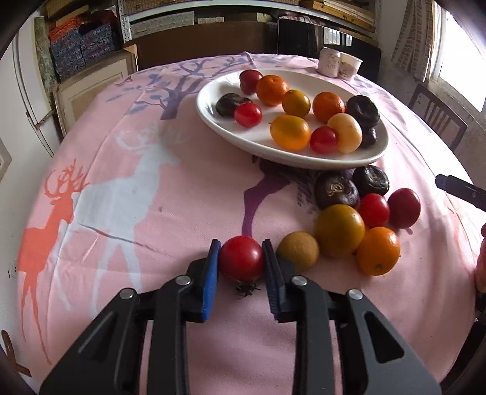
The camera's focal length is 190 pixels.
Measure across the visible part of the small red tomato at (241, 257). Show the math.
Actual span ~ 2.8 cm
Opposite edges: (241, 235), (241, 281)
Apparent span = 281 - 235 = 46 px
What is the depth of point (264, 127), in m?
0.208
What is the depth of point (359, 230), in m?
0.105
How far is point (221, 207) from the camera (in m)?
0.150
